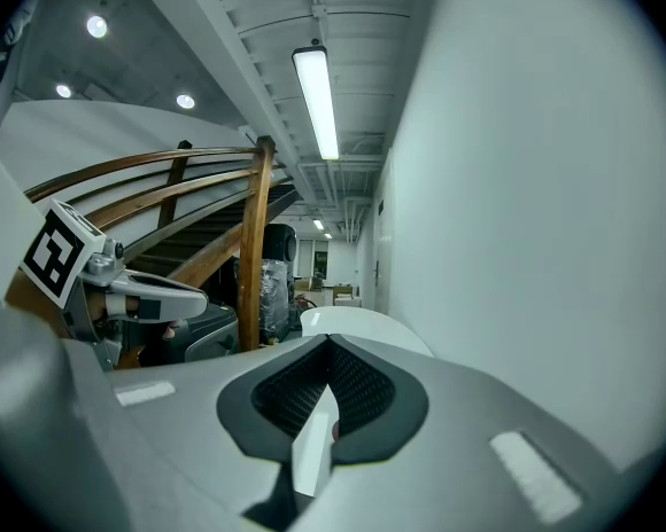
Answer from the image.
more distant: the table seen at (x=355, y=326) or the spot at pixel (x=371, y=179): the spot at pixel (x=371, y=179)
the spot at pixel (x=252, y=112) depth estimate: 1.05 m
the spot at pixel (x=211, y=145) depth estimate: 1.99 m
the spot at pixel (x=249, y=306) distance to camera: 1.38 m
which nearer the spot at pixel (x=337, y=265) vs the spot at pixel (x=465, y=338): the spot at pixel (x=465, y=338)
